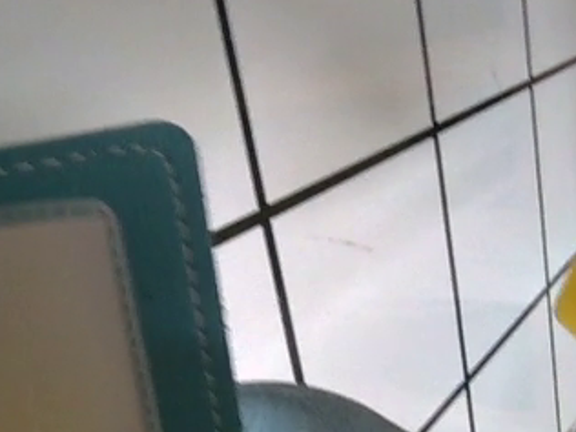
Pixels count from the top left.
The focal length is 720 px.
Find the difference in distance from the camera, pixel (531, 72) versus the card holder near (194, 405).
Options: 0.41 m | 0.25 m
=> 0.25 m
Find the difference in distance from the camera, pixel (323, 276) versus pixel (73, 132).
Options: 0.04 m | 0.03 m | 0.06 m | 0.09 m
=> 0.06 m
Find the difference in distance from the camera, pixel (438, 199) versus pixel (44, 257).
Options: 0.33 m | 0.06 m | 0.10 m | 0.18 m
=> 0.18 m
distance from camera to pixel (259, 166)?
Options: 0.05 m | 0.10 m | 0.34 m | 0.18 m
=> 0.18 m
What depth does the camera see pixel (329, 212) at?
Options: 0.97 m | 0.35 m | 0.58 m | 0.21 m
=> 0.21 m
